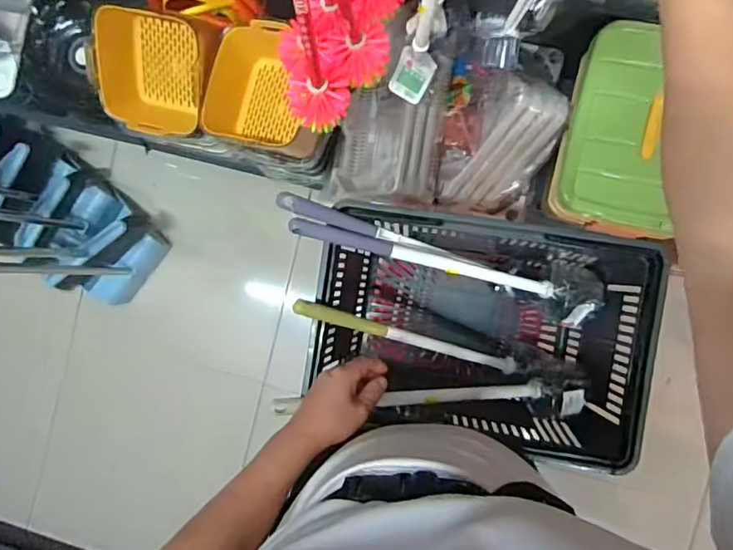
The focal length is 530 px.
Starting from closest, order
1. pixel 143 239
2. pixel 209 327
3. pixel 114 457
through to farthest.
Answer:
1. pixel 143 239
2. pixel 114 457
3. pixel 209 327

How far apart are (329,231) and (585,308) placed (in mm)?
411

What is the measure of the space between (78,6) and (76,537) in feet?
5.475

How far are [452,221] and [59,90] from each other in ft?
3.496

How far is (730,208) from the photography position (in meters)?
0.308

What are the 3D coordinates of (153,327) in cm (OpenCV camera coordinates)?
(-79.6, 19.6, 194.1)

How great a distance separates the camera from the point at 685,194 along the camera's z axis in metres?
0.340

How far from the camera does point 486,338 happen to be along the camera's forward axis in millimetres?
1029

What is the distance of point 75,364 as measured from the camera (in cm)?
171.1

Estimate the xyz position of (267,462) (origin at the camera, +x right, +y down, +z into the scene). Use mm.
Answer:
(-101, 191, 535)

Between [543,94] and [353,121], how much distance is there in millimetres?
416

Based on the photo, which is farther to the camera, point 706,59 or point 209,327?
point 209,327

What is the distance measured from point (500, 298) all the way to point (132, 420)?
5.040 ft

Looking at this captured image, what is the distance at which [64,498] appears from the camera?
5.771ft

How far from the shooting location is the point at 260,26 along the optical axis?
1.042 metres

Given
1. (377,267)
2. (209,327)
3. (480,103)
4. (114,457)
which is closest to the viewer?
(377,267)

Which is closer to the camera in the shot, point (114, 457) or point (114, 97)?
point (114, 97)

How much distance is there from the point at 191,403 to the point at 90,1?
4.795ft

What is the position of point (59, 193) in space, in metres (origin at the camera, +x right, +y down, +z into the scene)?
(-0.866, -0.228, 1.460)

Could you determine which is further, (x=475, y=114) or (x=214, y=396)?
(x=214, y=396)

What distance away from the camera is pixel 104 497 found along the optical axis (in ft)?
6.059

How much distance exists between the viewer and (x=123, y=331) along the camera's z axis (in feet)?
6.055

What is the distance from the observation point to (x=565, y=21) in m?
1.108
